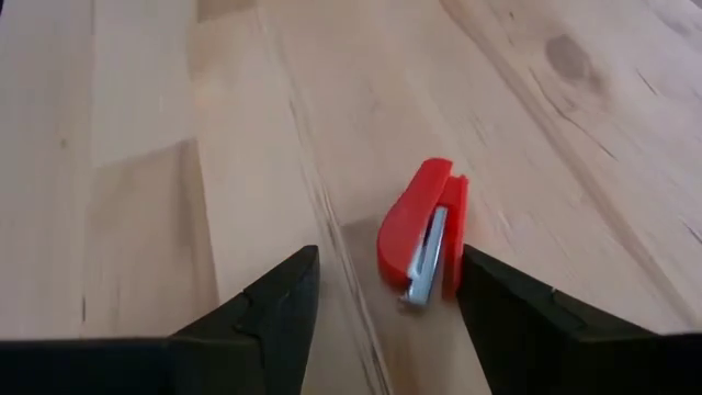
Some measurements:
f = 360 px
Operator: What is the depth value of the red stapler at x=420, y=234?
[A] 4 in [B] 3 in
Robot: [A]
